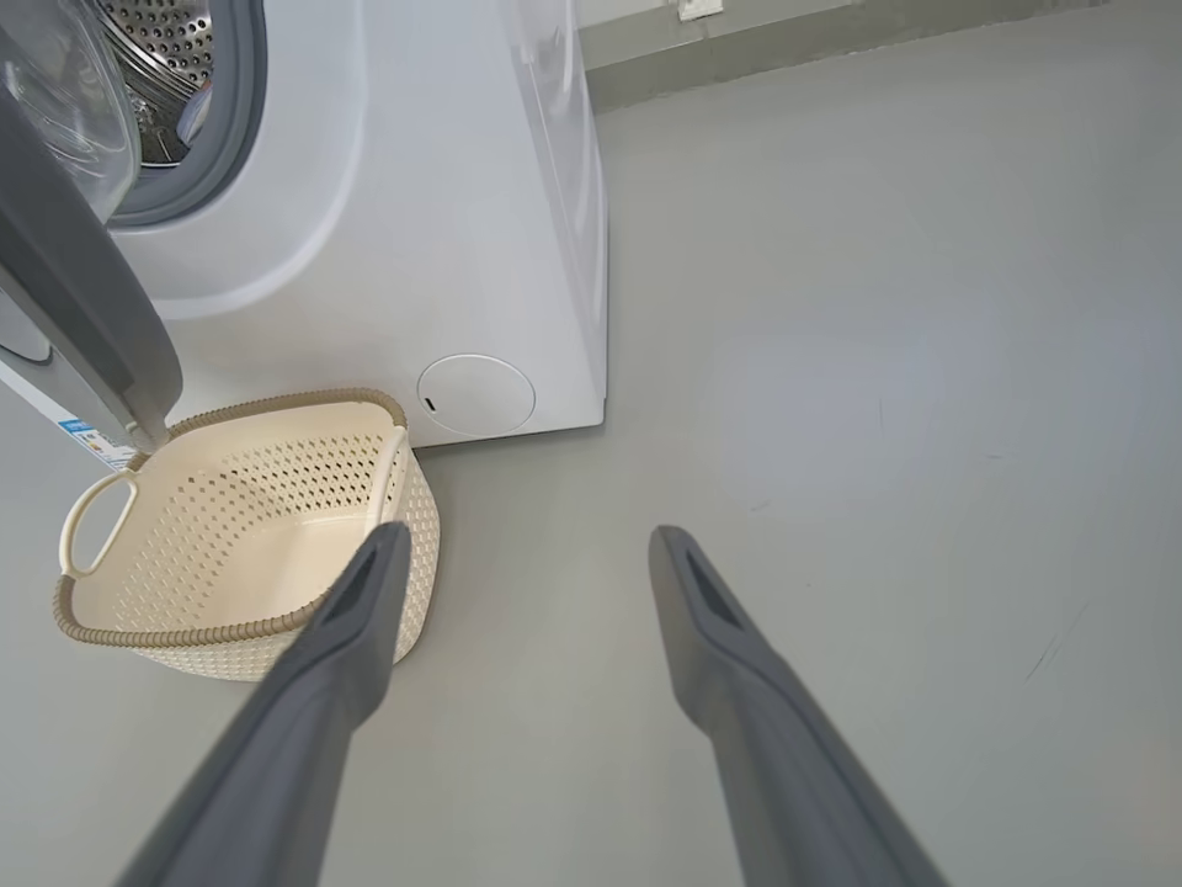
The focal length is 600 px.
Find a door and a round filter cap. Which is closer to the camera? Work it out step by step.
Door: pixel (32, 248), depth ≈ 18.0 cm
Round filter cap: pixel (475, 394), depth ≈ 53.8 cm
Depths: 18.0 < 53.8
Answer: door
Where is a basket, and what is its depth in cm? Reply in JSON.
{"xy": [216, 636], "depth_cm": 36.2}
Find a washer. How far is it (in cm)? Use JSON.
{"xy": [463, 185], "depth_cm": 38.9}
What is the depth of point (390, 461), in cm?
42.6
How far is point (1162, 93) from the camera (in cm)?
66.2
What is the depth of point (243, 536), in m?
0.617
